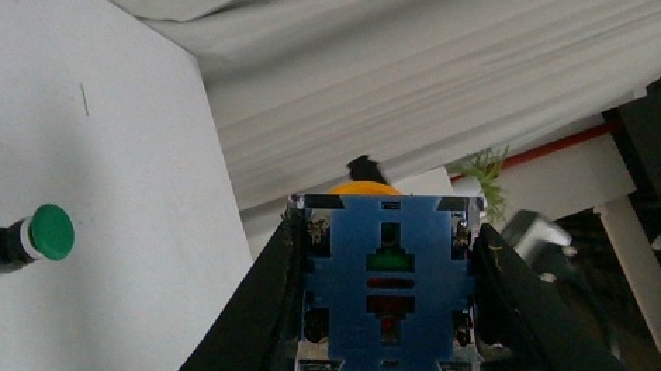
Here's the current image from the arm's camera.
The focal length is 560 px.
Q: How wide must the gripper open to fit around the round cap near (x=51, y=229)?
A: roughly 3.0 cm
